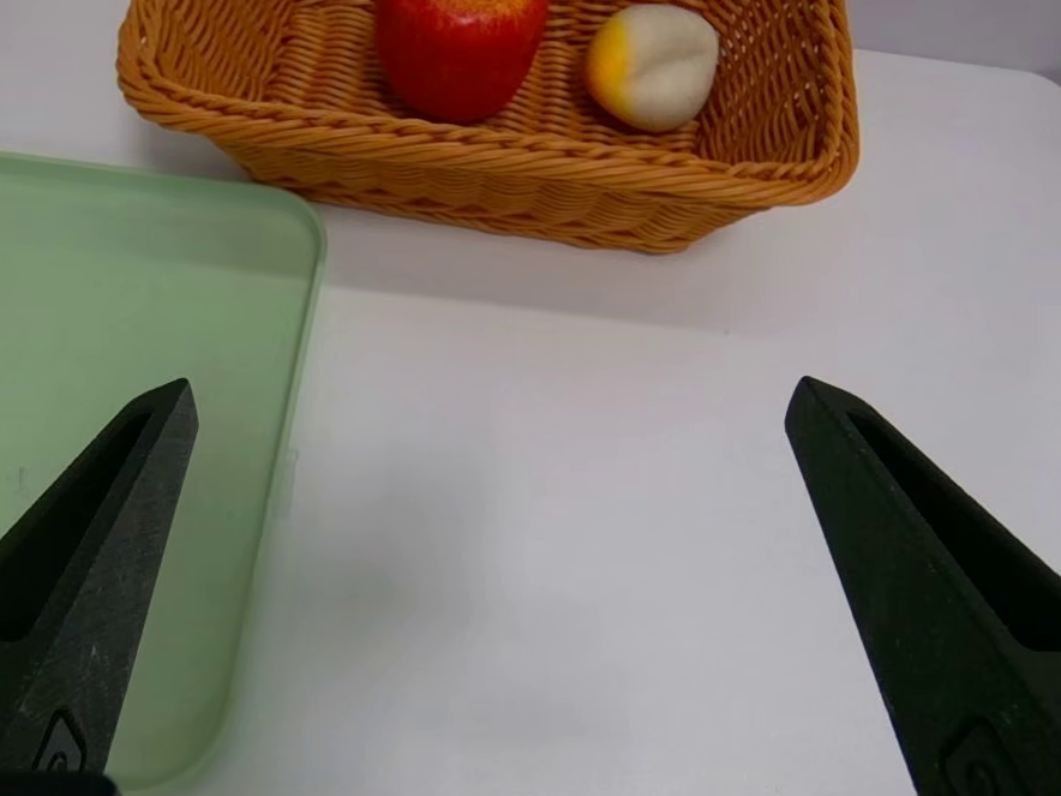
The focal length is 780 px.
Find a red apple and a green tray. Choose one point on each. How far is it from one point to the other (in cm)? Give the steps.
Red apple: at (455, 43), depth ≈ 33.8 cm
Green tray: at (17, 286), depth ≈ 35.8 cm
Offset across the image ≈ 22.6 cm
Depth offset = 35.8 - 33.8 = 2.0 cm
Distance = √(offset across the image² + depth offset²) = √(22.6² + 2.0²) = 22.7 cm
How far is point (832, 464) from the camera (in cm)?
10.6
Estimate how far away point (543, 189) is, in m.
0.328
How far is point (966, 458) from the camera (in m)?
0.351
